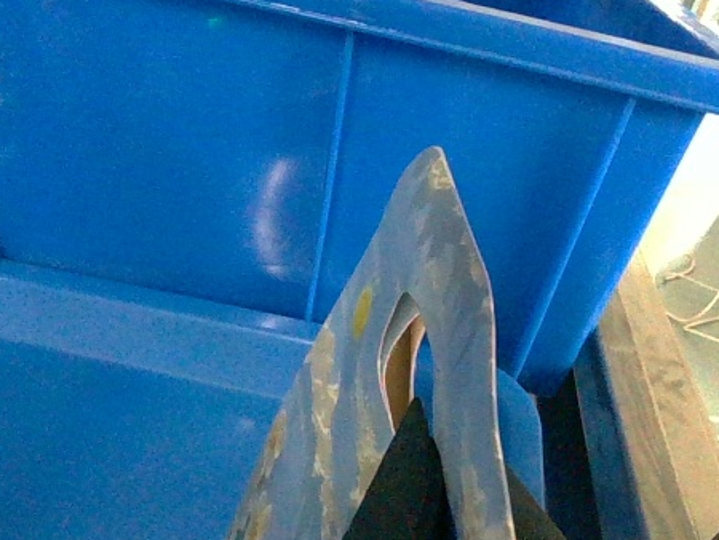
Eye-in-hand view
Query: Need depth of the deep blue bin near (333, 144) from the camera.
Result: around 0.245 m
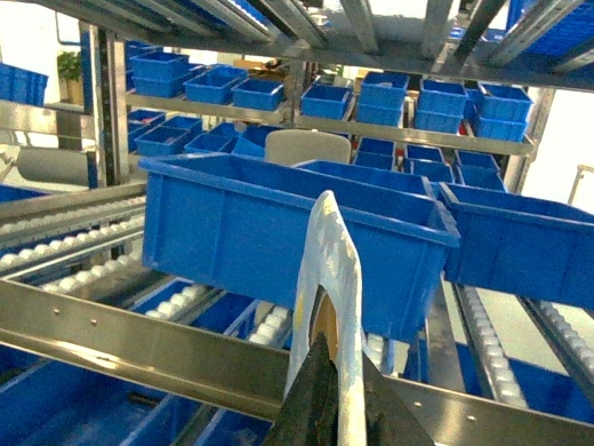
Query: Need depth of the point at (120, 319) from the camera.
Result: around 0.577 m
